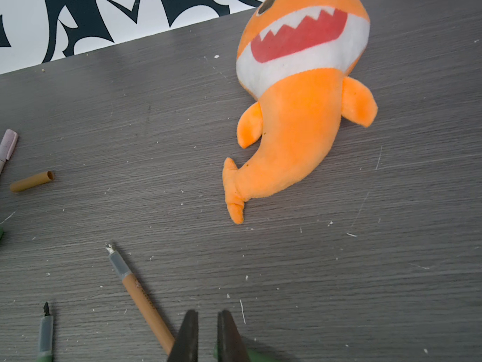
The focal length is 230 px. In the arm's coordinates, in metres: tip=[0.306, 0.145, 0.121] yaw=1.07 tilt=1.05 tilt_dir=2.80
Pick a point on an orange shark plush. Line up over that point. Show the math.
Orange shark plush: pixel (298, 94)
Going straight down, the gripper lands at: (245, 333)
Offset right in the image ≈ 0.071 m
Offset up in the image ≈ 0.161 m
Image right, in the arm's axes = (cos(yaw), sin(yaw)) = (cos(1.07), sin(1.07)) = (0.480, 0.877)
Image up, in the arm's axes = (-sin(yaw), cos(yaw)) = (-0.877, 0.480)
Move = offset right · image right + offset up · image up = 0.071 · (0.480, 0.877) + 0.161 · (-0.877, 0.480) = (-0.107, 0.140) m
Goal = tip + move = (0.306, 0.145) + (-0.107, 0.140) = (0.199, 0.285) m
Length of the move = √((-0.107)² + 0.140²) = 0.176 m
Lined up before the move (within 0.02 m)? 0.176 ≥ 0.02, so no
